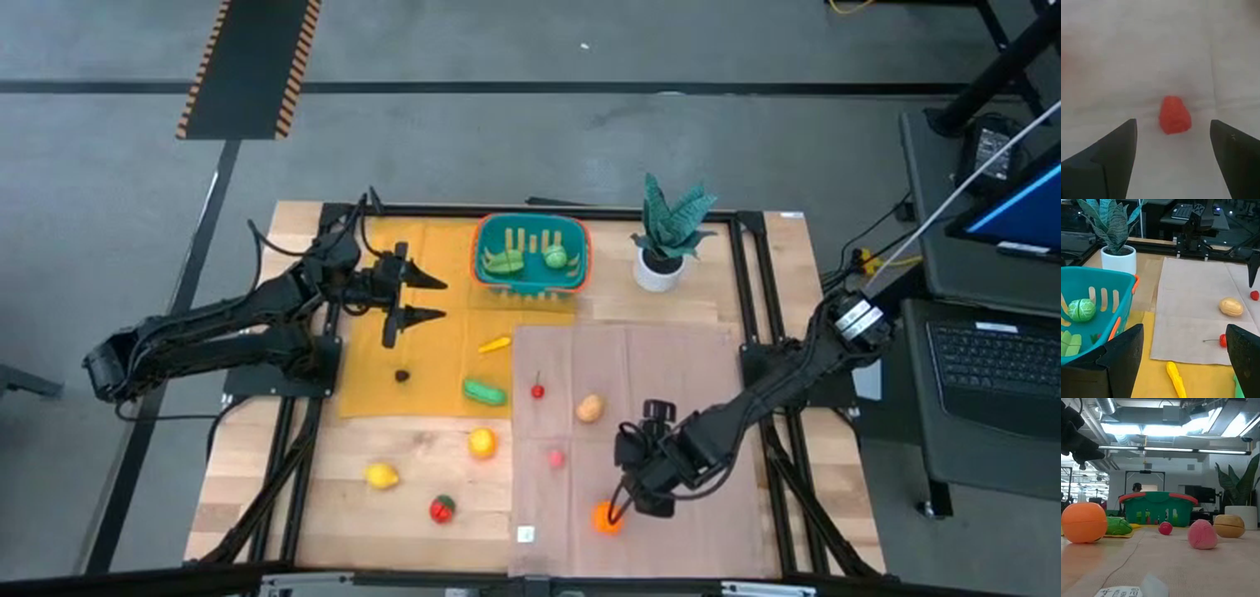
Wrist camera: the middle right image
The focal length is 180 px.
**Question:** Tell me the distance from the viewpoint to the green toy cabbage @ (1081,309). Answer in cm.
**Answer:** ~34.9 centimetres

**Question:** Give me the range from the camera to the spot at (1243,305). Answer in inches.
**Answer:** ~17.8 inches

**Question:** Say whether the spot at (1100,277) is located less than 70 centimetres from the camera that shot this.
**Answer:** yes

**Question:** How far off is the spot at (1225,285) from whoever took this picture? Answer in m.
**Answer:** ~0.535 metres

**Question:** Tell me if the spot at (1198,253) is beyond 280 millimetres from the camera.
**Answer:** yes

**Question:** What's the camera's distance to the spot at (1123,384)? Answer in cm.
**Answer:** ~7.4 centimetres

